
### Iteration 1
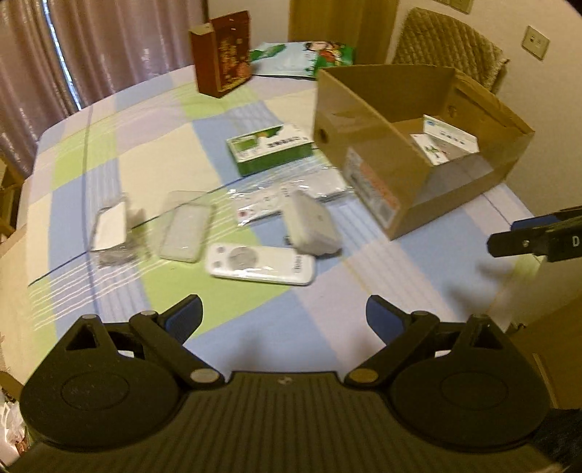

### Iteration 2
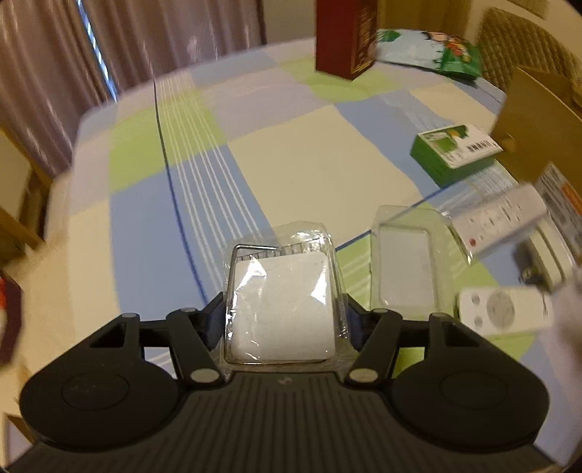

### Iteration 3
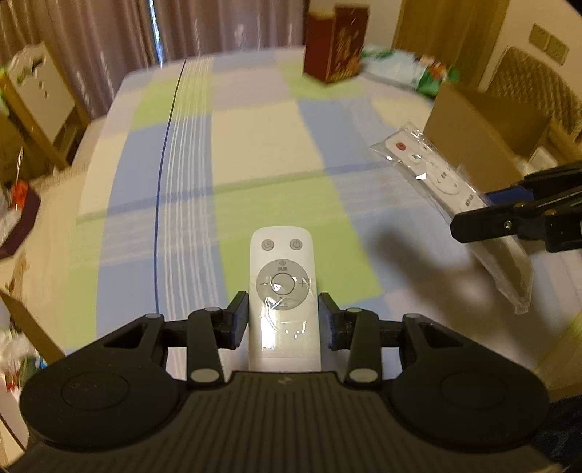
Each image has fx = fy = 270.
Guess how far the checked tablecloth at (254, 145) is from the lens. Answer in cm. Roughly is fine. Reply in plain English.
The distance from the camera to the checked tablecloth at (254, 145) comes out to 36 cm.

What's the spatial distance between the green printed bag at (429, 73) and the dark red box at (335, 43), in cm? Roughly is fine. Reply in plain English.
As the crow flies, the green printed bag at (429, 73) to the dark red box at (335, 43) is 23 cm.

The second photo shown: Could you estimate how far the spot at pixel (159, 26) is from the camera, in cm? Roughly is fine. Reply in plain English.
The z-distance from the camera to the spot at pixel (159, 26) is 88 cm.

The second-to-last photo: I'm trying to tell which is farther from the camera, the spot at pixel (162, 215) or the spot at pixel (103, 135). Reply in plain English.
Of the spot at pixel (162, 215) and the spot at pixel (103, 135), the one with the larger depth is the spot at pixel (103, 135).

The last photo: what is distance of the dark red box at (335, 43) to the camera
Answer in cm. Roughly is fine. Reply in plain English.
The dark red box at (335, 43) has a depth from the camera of 40 cm.

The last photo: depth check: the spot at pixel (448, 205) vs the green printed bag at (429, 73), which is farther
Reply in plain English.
Out of the spot at pixel (448, 205) and the green printed bag at (429, 73), the one further from the camera is the green printed bag at (429, 73).

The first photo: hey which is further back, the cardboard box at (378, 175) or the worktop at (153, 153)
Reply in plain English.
In terms of distance to the camera, between the cardboard box at (378, 175) and the worktop at (153, 153) the larger belongs to the worktop.

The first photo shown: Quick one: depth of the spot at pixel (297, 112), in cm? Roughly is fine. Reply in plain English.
From where the picture was taken, the spot at pixel (297, 112) is about 46 cm away.

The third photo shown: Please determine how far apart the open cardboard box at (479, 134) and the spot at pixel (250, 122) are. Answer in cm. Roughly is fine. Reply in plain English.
The estimated distance from the spot at pixel (250, 122) to the open cardboard box at (479, 134) is 32 cm.

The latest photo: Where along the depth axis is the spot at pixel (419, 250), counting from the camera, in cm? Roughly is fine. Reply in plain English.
In camera coordinates, the spot at pixel (419, 250) has a depth of 28 cm.

